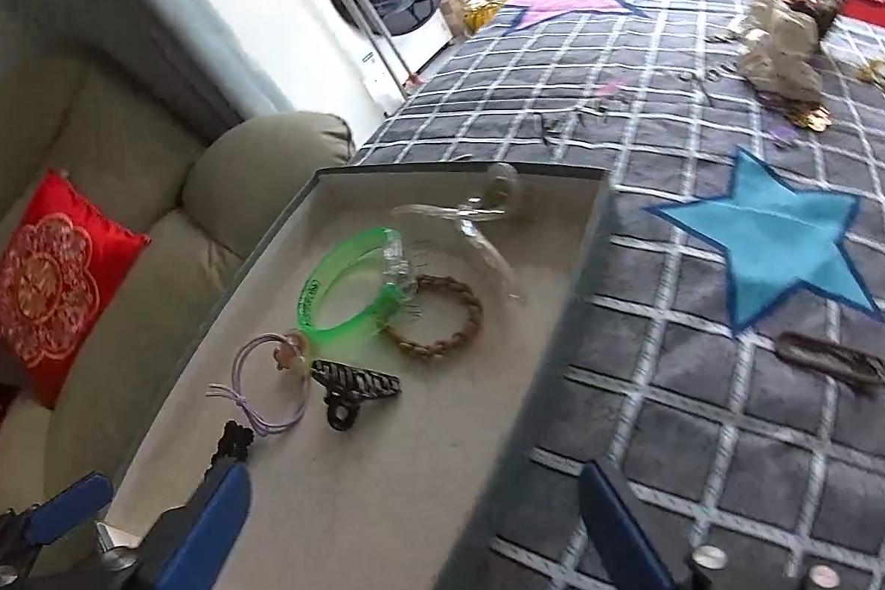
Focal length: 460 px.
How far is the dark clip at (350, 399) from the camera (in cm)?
22.3
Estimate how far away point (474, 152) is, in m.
0.303
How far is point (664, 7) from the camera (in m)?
0.331
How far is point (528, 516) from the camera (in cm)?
16.5
